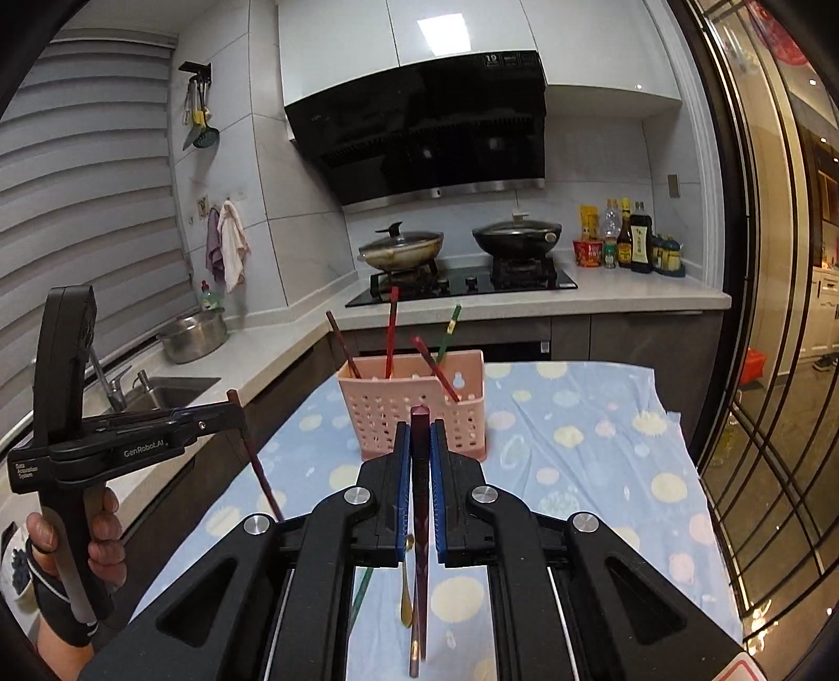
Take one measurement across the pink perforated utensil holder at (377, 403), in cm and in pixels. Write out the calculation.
Actual size ≈ 17.8 cm
Edge pixels: (347, 408), (483, 405)
Size in pixels = √((483 - 347)² + (408 - 405)²) = 136 px
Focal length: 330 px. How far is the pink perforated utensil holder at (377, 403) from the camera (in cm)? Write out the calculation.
Depth = focal length · actual size / size in pixels = 330 · 17.8 / 136 = 43.2 cm
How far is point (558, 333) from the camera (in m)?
0.87
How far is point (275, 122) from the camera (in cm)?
86.1
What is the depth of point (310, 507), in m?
0.39
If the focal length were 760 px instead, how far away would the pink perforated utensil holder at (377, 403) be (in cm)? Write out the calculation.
Depth = focal length · actual size / size in pixels = 760 · 17.8 / 136 = 99.5 cm
